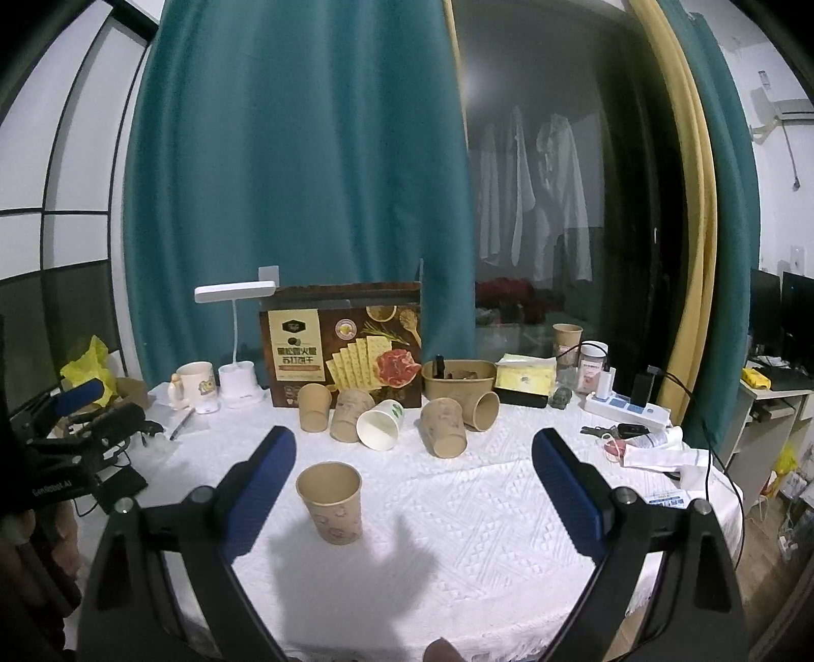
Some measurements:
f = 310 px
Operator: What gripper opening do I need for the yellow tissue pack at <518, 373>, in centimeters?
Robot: Just about 7.2 cm.
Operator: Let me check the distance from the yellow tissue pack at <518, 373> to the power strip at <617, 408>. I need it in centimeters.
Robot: Roughly 22.4 cm.
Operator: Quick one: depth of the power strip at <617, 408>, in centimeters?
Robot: The depth is 51.3 cm.
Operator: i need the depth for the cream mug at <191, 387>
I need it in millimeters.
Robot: It's about 580 mm away.
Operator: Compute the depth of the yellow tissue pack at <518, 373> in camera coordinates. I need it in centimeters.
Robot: 60.3 cm, roughly.
